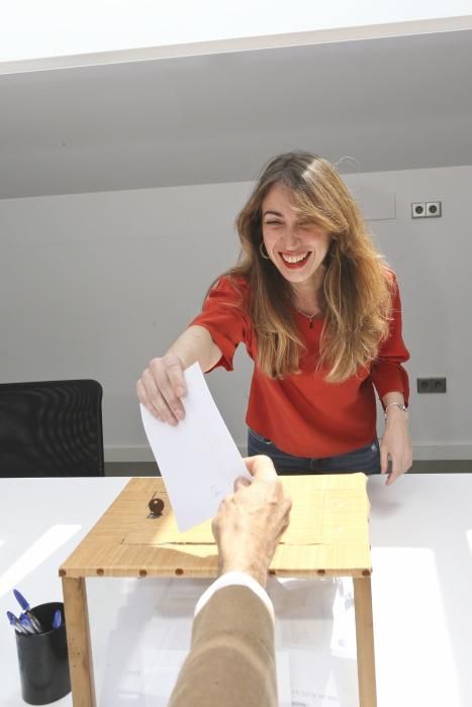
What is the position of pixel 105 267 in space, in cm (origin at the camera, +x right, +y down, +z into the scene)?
(-85, -56, 440)

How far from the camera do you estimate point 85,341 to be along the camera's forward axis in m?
4.52

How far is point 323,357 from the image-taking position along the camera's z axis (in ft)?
5.40

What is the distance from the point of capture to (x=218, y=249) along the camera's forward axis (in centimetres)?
428

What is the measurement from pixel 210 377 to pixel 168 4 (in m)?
2.64

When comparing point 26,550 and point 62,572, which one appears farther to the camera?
point 26,550

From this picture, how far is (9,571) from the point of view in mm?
1276

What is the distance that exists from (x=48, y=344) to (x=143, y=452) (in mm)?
974

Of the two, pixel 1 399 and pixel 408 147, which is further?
pixel 408 147

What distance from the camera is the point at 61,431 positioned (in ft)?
7.11

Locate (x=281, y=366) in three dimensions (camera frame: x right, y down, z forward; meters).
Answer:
(0.11, 0.03, 1.66)

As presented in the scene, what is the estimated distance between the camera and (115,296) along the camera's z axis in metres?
4.43

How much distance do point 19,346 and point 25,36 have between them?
8.99 feet

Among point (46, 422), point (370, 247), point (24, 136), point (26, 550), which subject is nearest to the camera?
point (26, 550)

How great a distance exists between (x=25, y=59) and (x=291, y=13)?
86 cm

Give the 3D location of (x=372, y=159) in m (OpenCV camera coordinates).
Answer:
(0.79, -1.12, 3.90)

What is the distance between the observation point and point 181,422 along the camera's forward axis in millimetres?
979

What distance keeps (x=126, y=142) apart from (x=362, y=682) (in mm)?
3404

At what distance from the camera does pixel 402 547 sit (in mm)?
1261

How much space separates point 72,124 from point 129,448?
2122 millimetres

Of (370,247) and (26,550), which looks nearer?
(26,550)

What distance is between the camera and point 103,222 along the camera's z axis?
171 inches

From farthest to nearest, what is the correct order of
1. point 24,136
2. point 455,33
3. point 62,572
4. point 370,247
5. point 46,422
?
point 24,136 → point 455,33 → point 46,422 → point 370,247 → point 62,572
